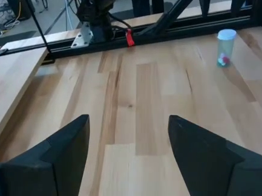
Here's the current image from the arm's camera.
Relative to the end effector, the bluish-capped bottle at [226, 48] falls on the right.
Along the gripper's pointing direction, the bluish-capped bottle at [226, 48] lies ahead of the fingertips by 25.1 centimeters.
